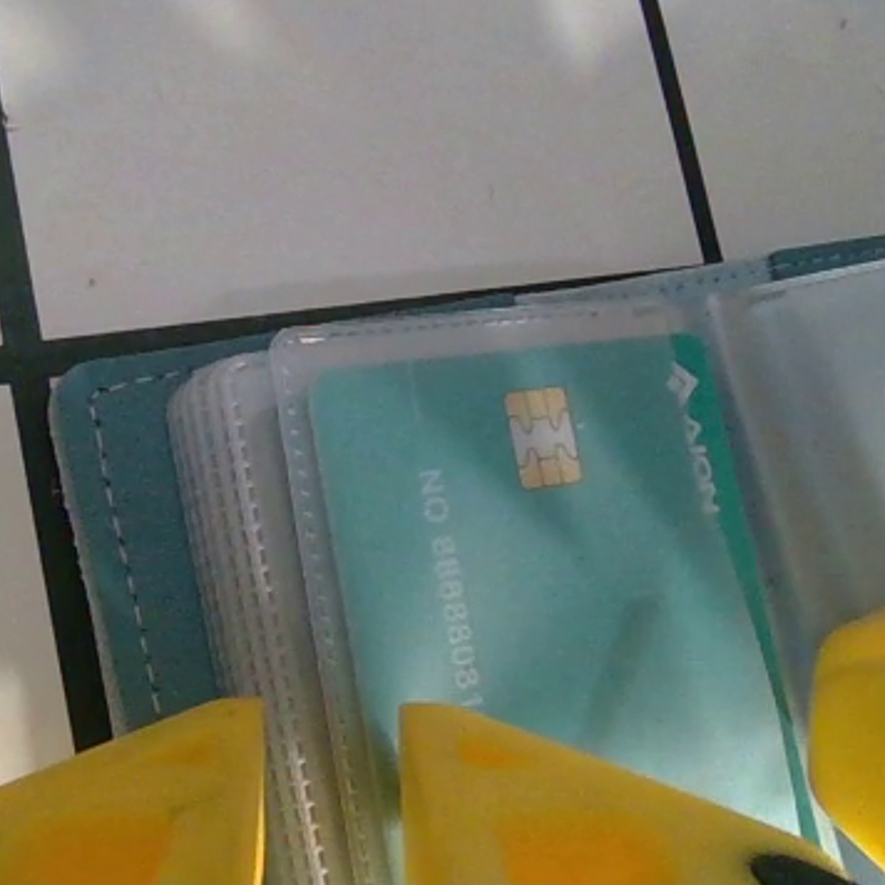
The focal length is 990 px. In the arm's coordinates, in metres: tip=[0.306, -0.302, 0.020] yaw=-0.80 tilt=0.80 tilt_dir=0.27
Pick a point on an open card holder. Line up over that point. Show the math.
Open card holder: at (128, 538)
Where the gripper would land: (326, 750)
Gap right in the image ≈ -0.018 m
Gap up in the image ≈ 0.020 m
Image right, in the arm's axes = (cos(yaw), sin(yaw)) = (cos(-0.80), sin(-0.80)) = (0.697, -0.717)
Image up, in the arm's axes = (-sin(yaw), cos(yaw)) = (0.717, 0.697)
Move = gap right × image right + gap up × image up = -0.018 × (0.697, -0.717) + 0.020 × (0.717, 0.697) = (0.002, 0.027) m
New position = tip + move = (0.306, -0.302) + (0.002, 0.027) = (0.308, -0.275) m
Length of the move = √(0.002² + 0.027²) = 0.027 m
Lined up before moving (within 0.02 m)? 0.027 ≥ 0.02, so no
